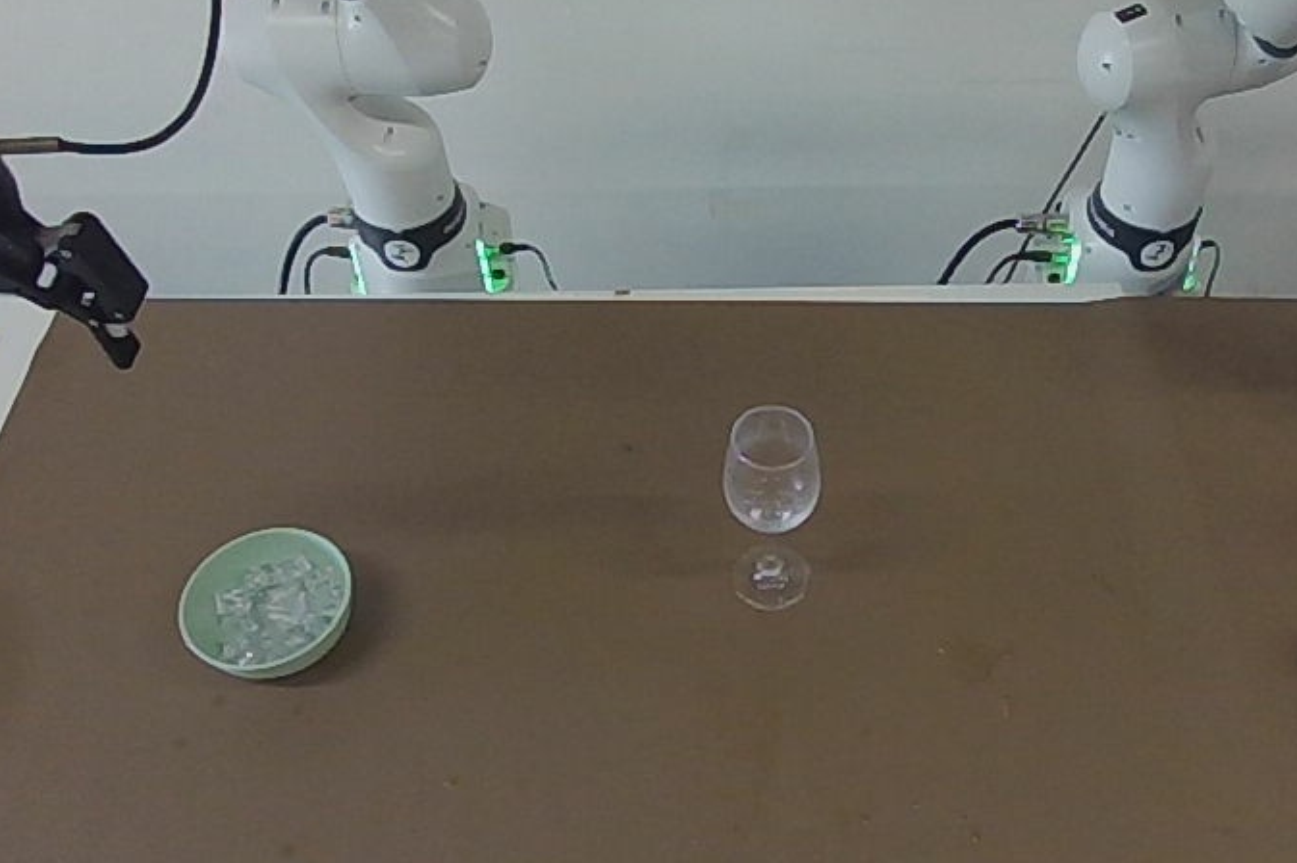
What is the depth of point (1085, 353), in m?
1.21
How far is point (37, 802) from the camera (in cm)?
91.0
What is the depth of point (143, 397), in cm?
115.1
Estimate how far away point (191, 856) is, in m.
0.89
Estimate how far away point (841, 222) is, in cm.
195.5
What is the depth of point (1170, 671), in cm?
99.8
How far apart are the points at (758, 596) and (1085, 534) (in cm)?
30.6
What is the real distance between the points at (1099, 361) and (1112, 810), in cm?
48.7
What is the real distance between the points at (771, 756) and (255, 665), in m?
0.42
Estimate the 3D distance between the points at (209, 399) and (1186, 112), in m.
0.99
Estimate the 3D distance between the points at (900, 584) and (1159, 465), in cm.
28.9
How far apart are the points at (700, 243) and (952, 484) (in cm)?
102.0
